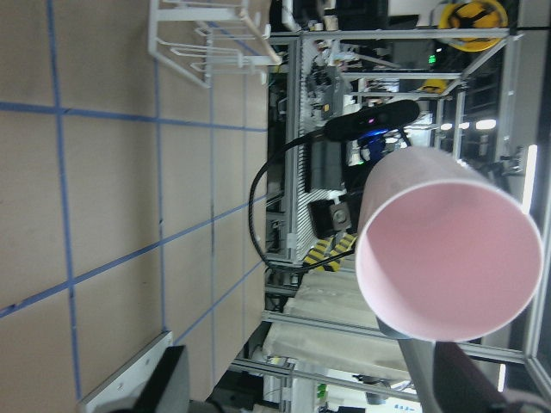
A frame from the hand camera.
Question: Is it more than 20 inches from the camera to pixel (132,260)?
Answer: yes

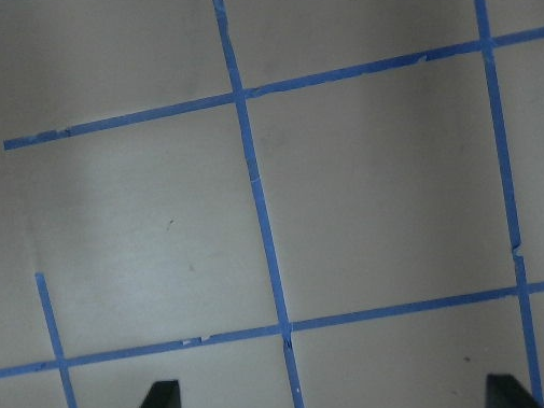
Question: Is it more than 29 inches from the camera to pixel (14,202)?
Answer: no

